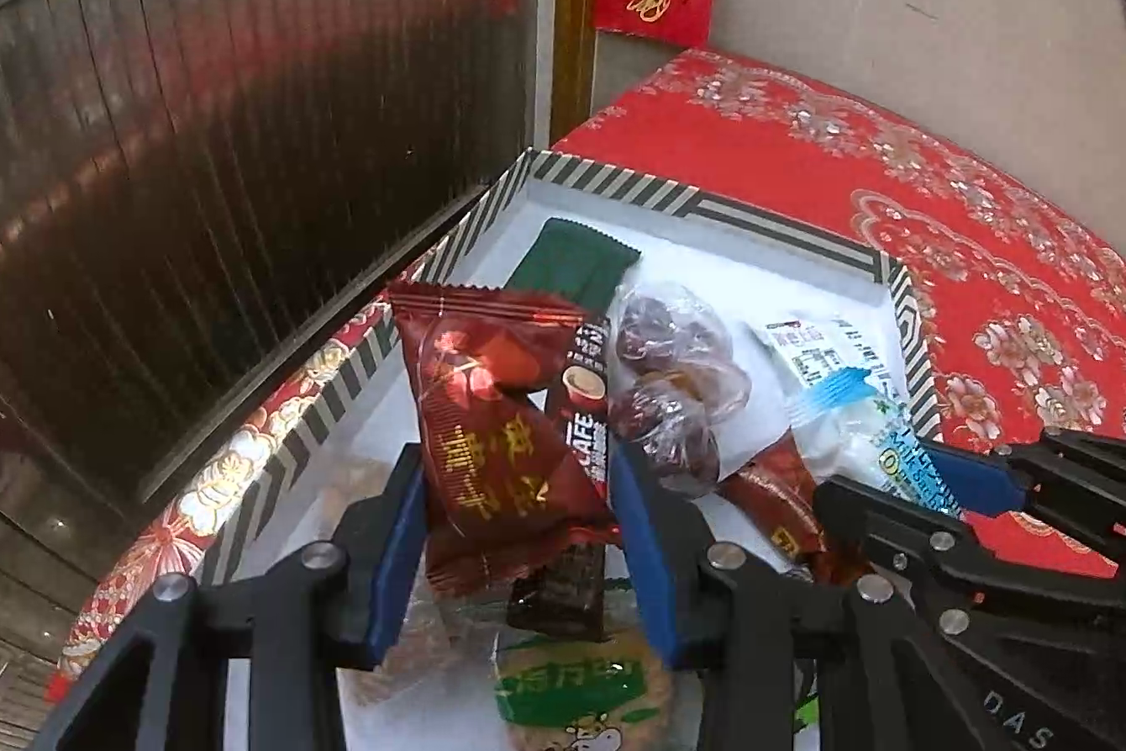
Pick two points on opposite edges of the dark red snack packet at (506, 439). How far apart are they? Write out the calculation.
Physical size ~ 6.7 cm
Edges: (485, 290), (525, 574)
Size in the image = sqrt((525 - 485)**2 + (574 - 290)**2) = 287 px
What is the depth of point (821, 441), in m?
0.127
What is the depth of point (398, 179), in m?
0.552
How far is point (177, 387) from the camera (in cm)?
37.6
